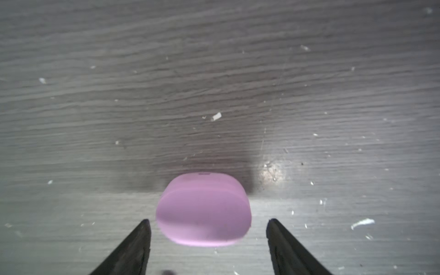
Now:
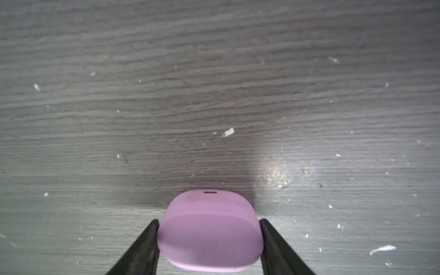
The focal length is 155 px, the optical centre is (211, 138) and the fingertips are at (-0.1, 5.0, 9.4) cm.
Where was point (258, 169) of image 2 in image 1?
[245, 150]
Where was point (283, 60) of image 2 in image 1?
[261, 49]
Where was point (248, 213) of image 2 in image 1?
[237, 189]
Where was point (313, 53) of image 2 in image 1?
[287, 42]
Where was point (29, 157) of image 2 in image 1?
[35, 146]
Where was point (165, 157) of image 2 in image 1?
[160, 142]
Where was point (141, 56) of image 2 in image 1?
[136, 50]
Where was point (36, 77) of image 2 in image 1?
[41, 71]
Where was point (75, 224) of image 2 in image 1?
[77, 210]
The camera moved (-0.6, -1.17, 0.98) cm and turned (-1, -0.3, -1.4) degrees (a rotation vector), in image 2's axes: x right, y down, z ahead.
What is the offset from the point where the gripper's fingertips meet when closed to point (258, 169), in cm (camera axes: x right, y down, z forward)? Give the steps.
Same point in image 1: (245, 150)
Lens distortion: small
Corrected for the turn = (245, 150) rotated by (1, 0.3, 1.4) degrees = (246, 148)
Parallax in y = 148 - 169 = -21 px
Pixels from centre = 148 - 138 = 10 px
Depth = (focal length · move down - pixels from centre · move ahead) / parallax = (155 · (-1.17) - 10 · 0.98) / (-21) = (-181.35 - 9.8) / (-21) = -191.15 / (-21) = 9.1 cm
Right of the camera = (x - centre x) · depth / focal length = (258 - 211) · 9.1 / 155 = 2.8 cm
Down from the camera = (y - centre y) · depth / focal length = (169 - 138) · 9.1 / 155 = 1.8 cm
Offset = (right, down, depth) - fingertips = (2.8, 1.8, 9.1) - (-0.1, 5.0, 9.4) = (2.9, -3.2, -0.3) cm
Between the fingers? no
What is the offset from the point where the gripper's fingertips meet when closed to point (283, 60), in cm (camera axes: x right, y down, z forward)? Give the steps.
Same point in image 1: (261, 49)
Lens distortion: small
Corrected for the turn = (261, 49) rotated by (1, 0.3, 1.4) degrees = (265, 46)
Parallax in x = 265 - 283 = -18 px
Pixels from centre = 265 - 211 = 54 px
Depth = (focal length · move right - pixels from centre · move ahead) / parallax = (155 · (-0.6) - 54 · 0.98) / (-18) = (-93 - 52.92) / (-18) = -145.92 / (-18) = 8.1 cm
Right of the camera ≈ 3.8 cm
Down from the camera ≈ -3.9 cm
Offset = (right, down, depth) - fingertips = (3.8, -3.9, 8.1) - (-0.1, 5.0, 9.4) = (3.9, -8.9, -1.3) cm
Between the fingers? no
